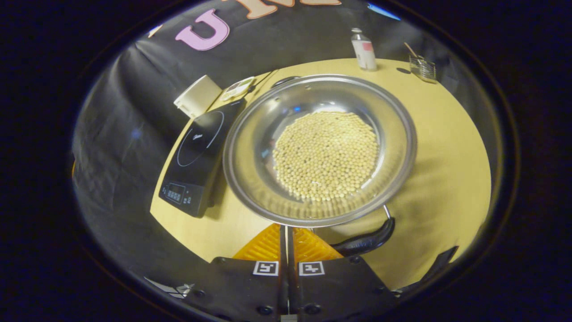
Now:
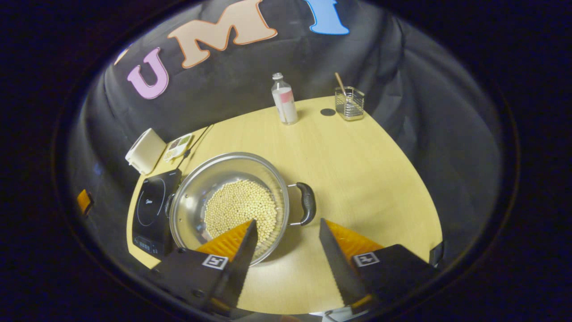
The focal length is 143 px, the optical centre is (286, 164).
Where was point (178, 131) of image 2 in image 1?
[236, 78]
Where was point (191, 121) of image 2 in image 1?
[253, 67]
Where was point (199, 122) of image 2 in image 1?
[262, 68]
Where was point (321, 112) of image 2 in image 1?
[397, 69]
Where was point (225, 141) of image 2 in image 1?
hidden
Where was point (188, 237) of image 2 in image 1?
[247, 170]
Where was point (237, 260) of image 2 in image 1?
on the gripper
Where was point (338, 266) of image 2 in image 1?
on the gripper
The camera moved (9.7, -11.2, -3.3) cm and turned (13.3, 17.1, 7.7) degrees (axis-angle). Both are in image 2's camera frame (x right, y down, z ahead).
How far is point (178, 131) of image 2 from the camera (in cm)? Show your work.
Match in image 1: (236, 78)
Lens distortion: too large to triangulate
Estimated depth: about 57.5 cm
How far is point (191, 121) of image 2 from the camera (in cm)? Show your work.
Match in image 1: (253, 67)
Lens distortion: too large to triangulate
Estimated depth: about 55.9 cm
